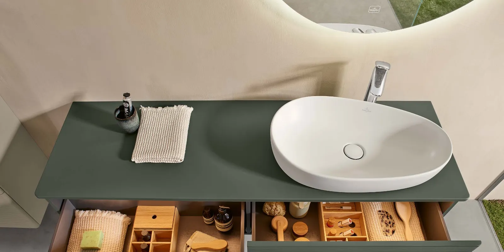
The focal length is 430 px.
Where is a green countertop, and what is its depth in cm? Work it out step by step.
Pixel: (208, 161)
Edges: (53, 155), (458, 170)
Size in pixels = sqrt((458 - 53)**2 + (170 - 155)**2) = 405 px
Real size ~ 150.2 cm
Depth = focal length * real size / size in pixels = 430 * 150.2 / 405 = 159.5 cm
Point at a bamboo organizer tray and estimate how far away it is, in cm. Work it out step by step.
Pixel: (340, 216)
Edges: (318, 214), (365, 227)
Size in pixels = sqrt((365 - 318)**2 + (227 - 214)**2) = 49 px
Real size ~ 19.6 cm
Depth = focal length * real size / size in pixels = 430 * 19.6 / 49 = 172.0 cm
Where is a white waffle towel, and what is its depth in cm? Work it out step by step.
Pixel: (162, 134)
Edges: (143, 162), (182, 105)
Size in pixels = sqrt((182 - 143)**2 + (162 - 105)**2) = 69 px
Real size ~ 26.8 cm
Depth = focal length * real size / size in pixels = 430 * 26.8 / 69 = 167.0 cm
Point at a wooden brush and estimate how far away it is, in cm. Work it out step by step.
Pixel: (208, 245)
Edges: (187, 244), (226, 245)
Size in pixels = sqrt((226 - 187)**2 + (245 - 244)**2) = 39 px
Real size ~ 15.6 cm
Depth = focal length * real size / size in pixels = 430 * 15.6 / 39 = 172.0 cm
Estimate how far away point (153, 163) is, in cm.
161.3
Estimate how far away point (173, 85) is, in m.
1.776
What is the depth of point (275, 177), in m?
1.551
